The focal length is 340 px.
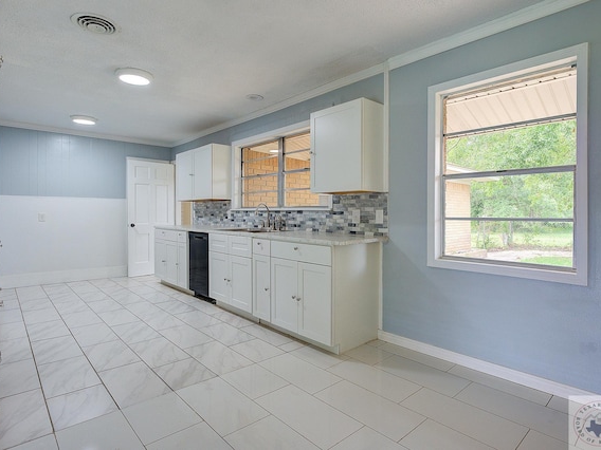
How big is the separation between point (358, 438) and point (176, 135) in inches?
214

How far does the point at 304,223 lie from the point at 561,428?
2647mm

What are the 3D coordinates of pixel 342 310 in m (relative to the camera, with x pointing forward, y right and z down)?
(2.72, 0.33, 0.67)

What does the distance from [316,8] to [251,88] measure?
1528 mm

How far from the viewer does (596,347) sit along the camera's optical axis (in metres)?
2.02

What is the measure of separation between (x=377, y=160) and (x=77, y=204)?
4957 mm

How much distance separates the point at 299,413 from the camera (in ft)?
6.27

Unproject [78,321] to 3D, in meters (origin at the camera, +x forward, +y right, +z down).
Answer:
(3.43, -2.26, 0.99)

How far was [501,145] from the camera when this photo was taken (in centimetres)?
246

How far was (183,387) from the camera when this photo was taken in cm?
217

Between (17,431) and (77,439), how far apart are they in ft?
1.16

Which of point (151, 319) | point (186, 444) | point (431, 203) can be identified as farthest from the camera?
point (151, 319)

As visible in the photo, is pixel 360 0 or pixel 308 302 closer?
pixel 360 0

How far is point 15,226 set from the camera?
496cm

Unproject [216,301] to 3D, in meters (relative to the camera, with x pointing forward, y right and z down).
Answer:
(4.10, -1.01, 0.92)

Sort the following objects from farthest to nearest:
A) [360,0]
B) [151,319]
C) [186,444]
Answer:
[151,319] → [360,0] → [186,444]

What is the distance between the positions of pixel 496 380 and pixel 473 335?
31cm

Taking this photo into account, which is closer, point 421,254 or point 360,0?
point 360,0

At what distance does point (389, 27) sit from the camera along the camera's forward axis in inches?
96.7

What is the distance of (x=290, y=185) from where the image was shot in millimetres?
4139

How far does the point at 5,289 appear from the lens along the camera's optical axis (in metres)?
4.74

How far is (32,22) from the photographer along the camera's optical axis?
231 cm

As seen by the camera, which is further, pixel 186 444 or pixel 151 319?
pixel 151 319
